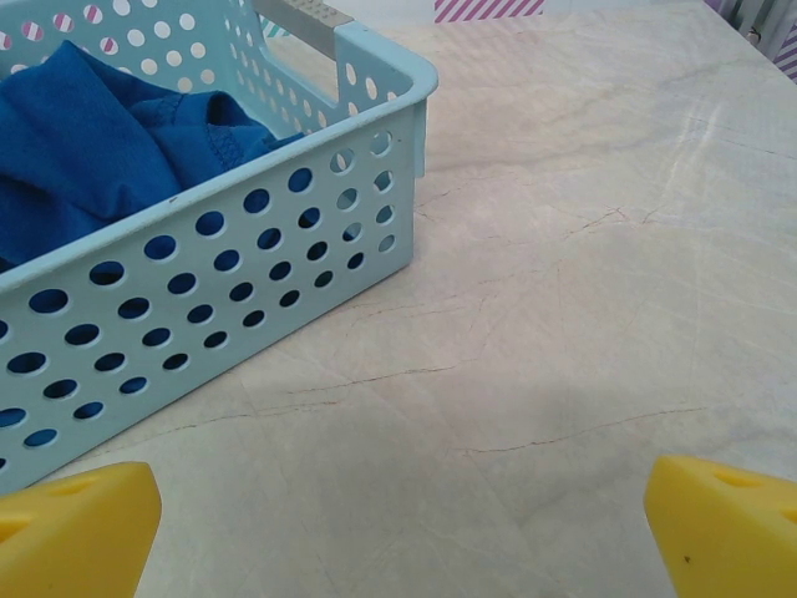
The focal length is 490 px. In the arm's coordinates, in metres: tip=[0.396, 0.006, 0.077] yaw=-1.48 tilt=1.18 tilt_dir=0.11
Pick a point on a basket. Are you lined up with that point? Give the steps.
Basket: at (133, 314)
Where the gripper would land, going straight down: (412, 568)
Gap right in the image ≈ -0.079 m
Gap up in the image ≈ 0.058 m
Image right, in the arm's axes = (cos(yaw), sin(yaw)) = (cos(-1.48), sin(-1.48)) = (0.091, -0.996)
Image up, in the arm's axes = (-sin(yaw), cos(yaw)) = (0.996, 0.091)
Move = gap right × image right + gap up × image up = -0.079 × (0.091, -0.996) + 0.058 × (0.996, 0.091) = (0.051, 0.084) m
New position = tip + move = (0.396, 0.006) + (0.051, 0.084) = (0.447, 0.090) m
Distance to move = √(0.051² + 0.084²) = 0.098 m
Lined up (within 0.02 m)? 0.098 ≥ 0.02, so no
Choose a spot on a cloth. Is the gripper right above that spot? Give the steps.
Cloth: at (122, 133)
Where the gripper would land, going straight down: (412, 568)
Gap right in the image ≈ -0.104 m
Gap up in the image ≈ 0.135 m
Image right, in the arm's axes = (cos(yaw), sin(yaw)) = (cos(-1.48), sin(-1.48)) = (0.091, -0.996)
Image up, in the arm's axes = (-sin(yaw), cos(yaw)) = (0.996, 0.091)
Move = gap right × image right + gap up × image up = -0.104 × (0.091, -0.996) + 0.135 × (0.996, 0.091) = (0.125, 0.116) m
New position = tip + move = (0.396, 0.006) + (0.125, 0.116) = (0.521, 0.122) m
Distance to move = √(0.125² + 0.116²) = 0.171 m
Lined up (within 0.02 m)? 0.171 ≥ 0.02, so no
